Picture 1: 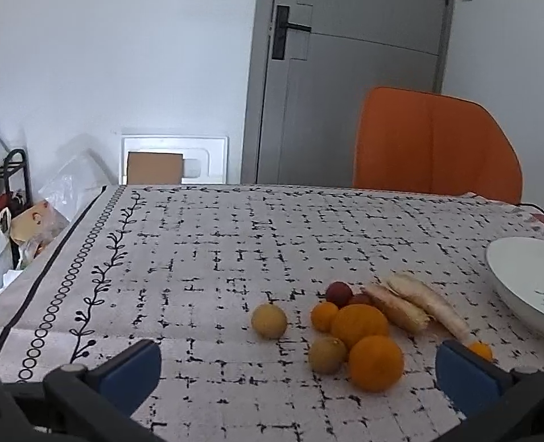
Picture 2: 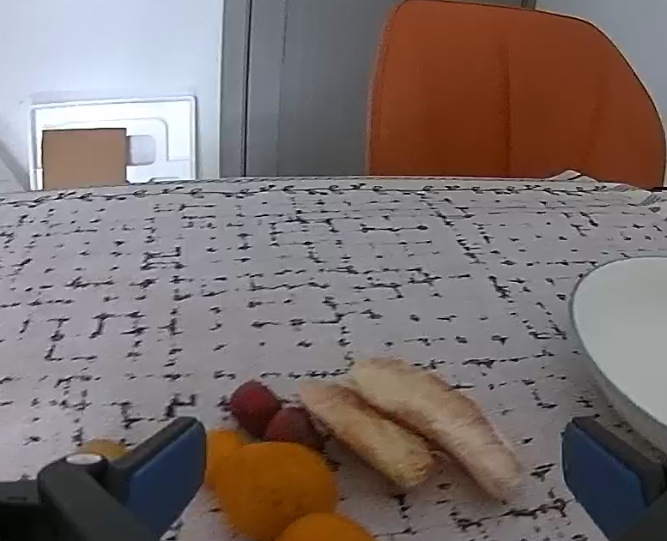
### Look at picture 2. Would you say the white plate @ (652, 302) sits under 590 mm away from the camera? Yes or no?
yes

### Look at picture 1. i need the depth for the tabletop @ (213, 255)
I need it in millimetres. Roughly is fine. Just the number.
429

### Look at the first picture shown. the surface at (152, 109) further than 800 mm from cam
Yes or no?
yes

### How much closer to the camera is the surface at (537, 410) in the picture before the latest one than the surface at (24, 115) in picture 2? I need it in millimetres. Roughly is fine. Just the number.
1541

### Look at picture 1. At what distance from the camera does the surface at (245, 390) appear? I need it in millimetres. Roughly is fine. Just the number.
266

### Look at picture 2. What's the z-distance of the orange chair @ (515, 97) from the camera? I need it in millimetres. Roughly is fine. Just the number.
866

